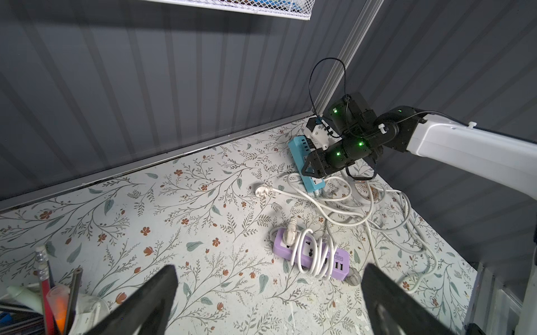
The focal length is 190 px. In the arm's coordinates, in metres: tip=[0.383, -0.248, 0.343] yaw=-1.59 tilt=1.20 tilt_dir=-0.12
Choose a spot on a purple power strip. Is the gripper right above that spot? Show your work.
Purple power strip: pixel (282, 250)
Going straight down, the gripper lands at: (222, 323)
Offset right in the image ~ 0.105 m
Offset up in the image ~ 0.115 m
Image right, in the arm's axes = (cos(yaw), sin(yaw)) = (cos(-1.59), sin(-1.59)) = (-0.019, -1.000)
Image up, in the arm's axes = (-sin(yaw), cos(yaw)) = (1.000, -0.019)
Move = offset right * image right + offset up * image up = 0.105 * (-0.019, -1.000) + 0.115 * (1.000, -0.019) = (0.113, -0.107) m
Target = tip + move = (0.383, -0.248) + (0.113, -0.107) = (0.496, -0.355) m
Length of the move = sqrt(0.113**2 + (-0.107)**2) = 0.156 m
Lined up (within 0.02 m)? 0.156 >= 0.02, so no
